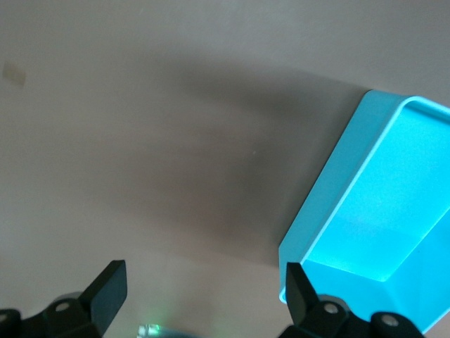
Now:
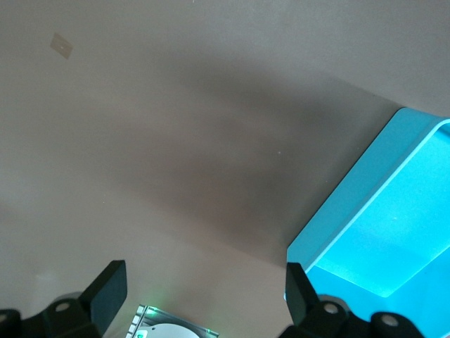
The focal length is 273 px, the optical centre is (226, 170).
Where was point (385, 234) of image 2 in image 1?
[373, 218]
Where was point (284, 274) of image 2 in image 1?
[279, 274]
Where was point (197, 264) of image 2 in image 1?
[190, 275]
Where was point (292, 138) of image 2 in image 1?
[264, 136]
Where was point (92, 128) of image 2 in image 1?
[61, 153]
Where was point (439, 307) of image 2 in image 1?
[434, 284]
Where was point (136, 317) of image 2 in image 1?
[138, 337]
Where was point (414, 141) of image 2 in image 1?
[381, 123]
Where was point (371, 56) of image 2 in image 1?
[329, 43]
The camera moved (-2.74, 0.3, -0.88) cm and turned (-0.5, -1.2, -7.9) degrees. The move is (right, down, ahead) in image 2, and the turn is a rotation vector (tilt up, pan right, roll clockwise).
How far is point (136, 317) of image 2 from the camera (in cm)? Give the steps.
Same point in image 1: (138, 337)
Lens distortion: small
With the camera's turn undone = (138, 337) rotated by (0.5, 1.2, 7.9) degrees = (123, 319)
Shift in x = 123 - 136 = -13 px
Pixels from centre = 123 - 226 = -103 px
Depth = (focal length * move right - pixels from centre * move ahead) / shift = (273 * (-2.74) - (-103) * (-0.88)) / (-13) = (-748.02 - 90.64) / (-13) = -838.66 / (-13) = 64.5 cm
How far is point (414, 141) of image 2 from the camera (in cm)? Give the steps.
Same point in image 1: (381, 123)
Lens distortion: small
With the camera's turn undone = (381, 123) rotated by (0.5, 1.2, 7.9) degrees = (394, 142)
Shift in x = 394 - 414 = -20 px
Pixels from centre = 394 - 226 = 168 px
Depth = (focal length * move right - pixels from centre * move ahead) / shift = (273 * (-2.74) - 168 * (-0.88)) / (-20) = (-748.02 - (-147.84)) / (-20) = -600.18 / (-20) = 30.0 cm
